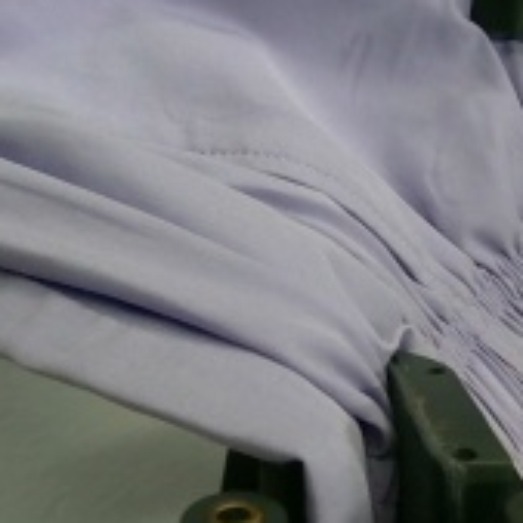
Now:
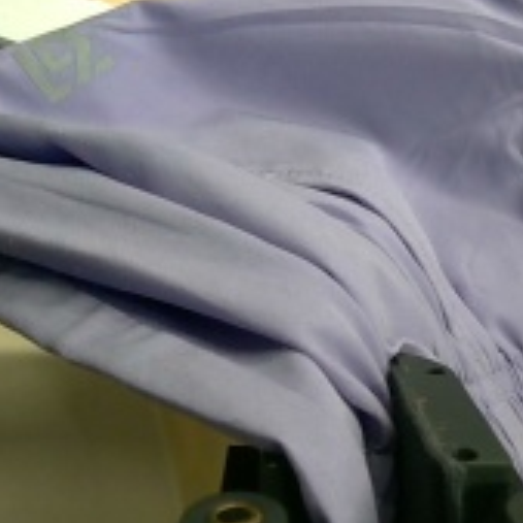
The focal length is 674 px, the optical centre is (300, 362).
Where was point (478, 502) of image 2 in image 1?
on the gripper
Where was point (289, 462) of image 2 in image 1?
moved
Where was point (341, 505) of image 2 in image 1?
moved
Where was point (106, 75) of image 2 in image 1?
out of view
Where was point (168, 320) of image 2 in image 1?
moved
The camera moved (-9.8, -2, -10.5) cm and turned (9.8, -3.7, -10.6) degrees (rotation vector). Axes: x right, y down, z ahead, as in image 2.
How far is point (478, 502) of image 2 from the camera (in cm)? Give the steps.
Match in image 1: it moves with the camera, so can't triangulate
Estimated depth ≈ 7.5 cm
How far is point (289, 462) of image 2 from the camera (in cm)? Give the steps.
Match in image 1: it moved, so can't triangulate
Estimated depth ≈ 8.5 cm
